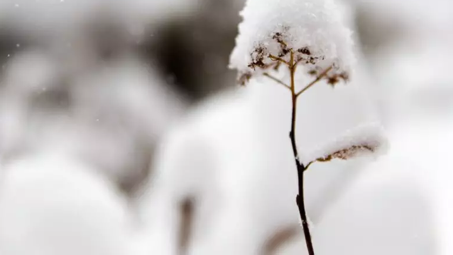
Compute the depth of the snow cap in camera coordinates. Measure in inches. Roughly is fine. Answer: 10
